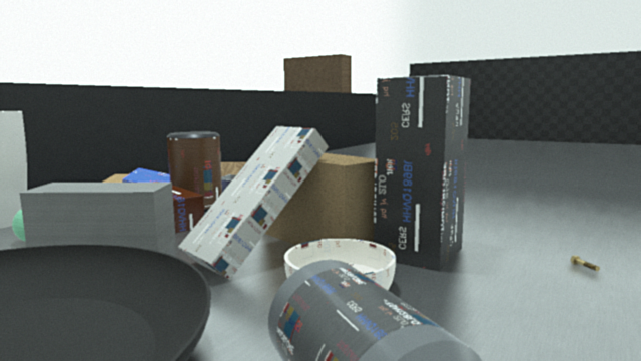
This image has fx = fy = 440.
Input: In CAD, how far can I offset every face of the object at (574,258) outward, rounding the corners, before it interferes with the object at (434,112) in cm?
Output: 10.0 centimeters.
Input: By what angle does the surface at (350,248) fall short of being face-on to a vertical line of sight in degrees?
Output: 86°.
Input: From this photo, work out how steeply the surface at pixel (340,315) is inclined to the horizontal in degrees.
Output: 30°.
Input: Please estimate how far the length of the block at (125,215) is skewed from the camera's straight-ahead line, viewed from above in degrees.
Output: 90°.
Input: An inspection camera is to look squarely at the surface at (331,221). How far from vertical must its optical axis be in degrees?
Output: 90°.
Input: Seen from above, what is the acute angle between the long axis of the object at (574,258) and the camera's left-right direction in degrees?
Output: 74°.
